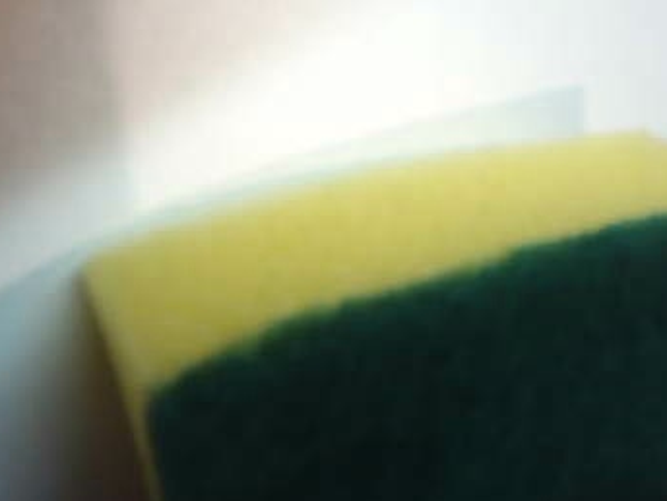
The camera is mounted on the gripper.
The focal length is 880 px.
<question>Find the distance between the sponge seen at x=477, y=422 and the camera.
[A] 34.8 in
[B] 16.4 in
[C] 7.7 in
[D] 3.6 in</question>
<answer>D</answer>
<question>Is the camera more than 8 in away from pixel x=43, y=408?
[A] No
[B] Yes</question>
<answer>A</answer>
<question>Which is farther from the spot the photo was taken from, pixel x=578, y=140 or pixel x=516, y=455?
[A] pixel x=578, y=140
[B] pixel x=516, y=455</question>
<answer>A</answer>
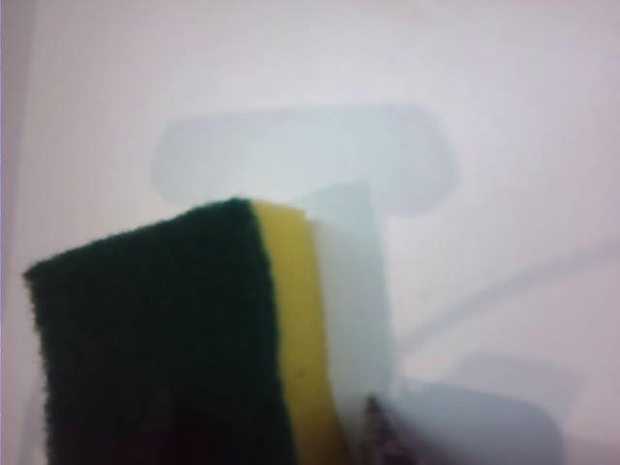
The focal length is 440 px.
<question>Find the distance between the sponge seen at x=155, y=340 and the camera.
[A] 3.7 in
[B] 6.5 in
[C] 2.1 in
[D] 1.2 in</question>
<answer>A</answer>
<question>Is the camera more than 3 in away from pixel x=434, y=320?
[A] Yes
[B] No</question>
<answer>A</answer>
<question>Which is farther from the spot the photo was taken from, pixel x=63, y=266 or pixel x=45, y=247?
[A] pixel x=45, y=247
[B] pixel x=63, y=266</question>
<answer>A</answer>
